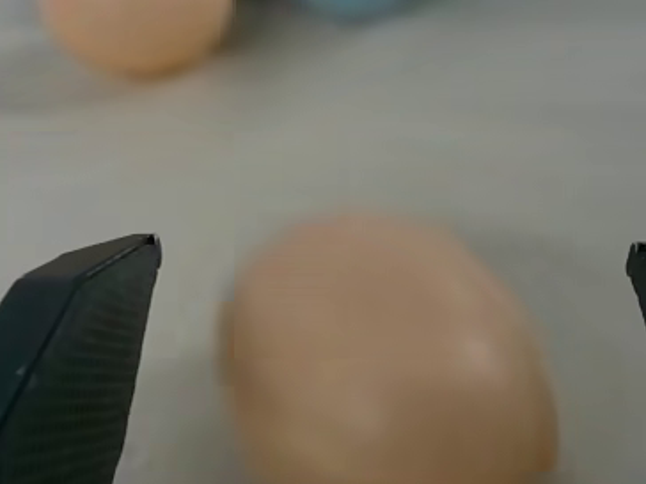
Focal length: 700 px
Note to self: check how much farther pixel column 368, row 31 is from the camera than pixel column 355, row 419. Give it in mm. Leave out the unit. 129
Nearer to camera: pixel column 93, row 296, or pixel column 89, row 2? pixel column 93, row 296
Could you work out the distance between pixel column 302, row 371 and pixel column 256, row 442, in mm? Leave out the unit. 14
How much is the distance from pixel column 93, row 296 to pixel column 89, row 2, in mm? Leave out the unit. 126
